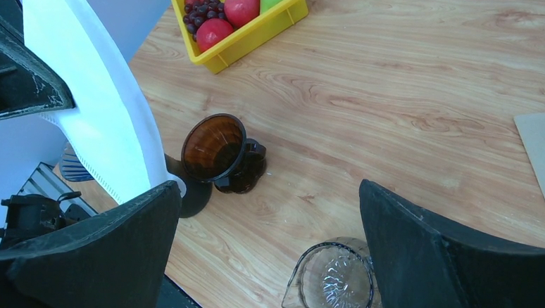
Looking at this photo, is the surface at (358, 136) or the surface at (6, 136) farther from where the picture was taken? -> the surface at (6, 136)
What is the depth value of the surface at (486, 157)? (Unit: centimetres) -> about 35.7 cm
Estimate the camera's range to the surface at (435, 307). (Unit: centimetres) -> about 8.1 cm
Please report the distance between the lens and the surface at (105, 235). (Unit: centimetres) -> about 8.2 cm
Looking at this photo, what's the depth of the surface at (32, 175)? (Unit: centimetres) -> about 71.7 cm
What's the depth of the surface at (125, 236) in this frame? (Unit: centimetres) -> about 9.4 cm
What is the direct line distance between the surface at (358, 136) and the surface at (435, 307)? (Unit: centimetres) -> about 36.6 cm
